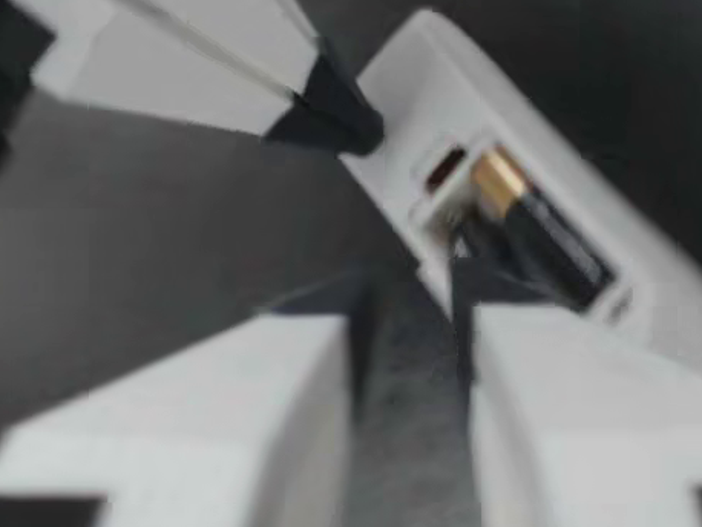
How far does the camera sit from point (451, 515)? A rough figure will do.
254 millimetres
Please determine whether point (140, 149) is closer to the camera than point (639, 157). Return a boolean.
false
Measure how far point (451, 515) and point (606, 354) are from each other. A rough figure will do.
183 millimetres
